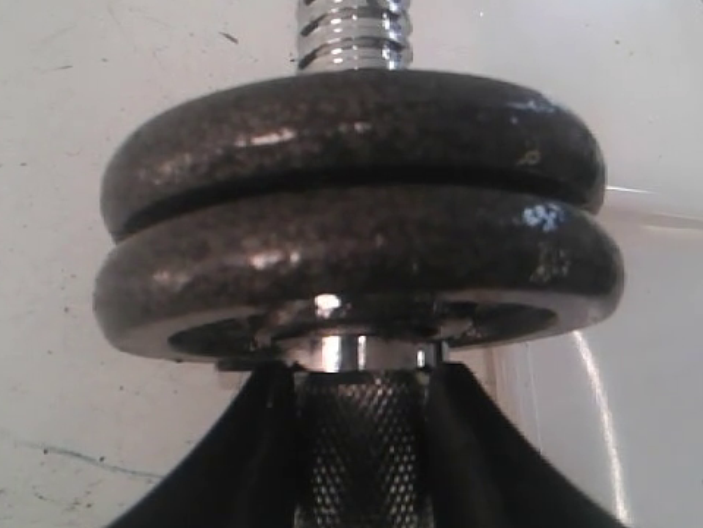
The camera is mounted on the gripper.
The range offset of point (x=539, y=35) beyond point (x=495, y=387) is 44 mm.
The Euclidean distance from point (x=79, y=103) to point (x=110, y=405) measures 64 mm.
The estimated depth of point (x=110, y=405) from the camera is 143 mm.
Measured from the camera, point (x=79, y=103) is 153 mm away.
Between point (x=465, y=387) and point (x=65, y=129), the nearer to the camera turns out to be point (x=465, y=387).
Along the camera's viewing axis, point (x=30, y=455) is 135 mm out.
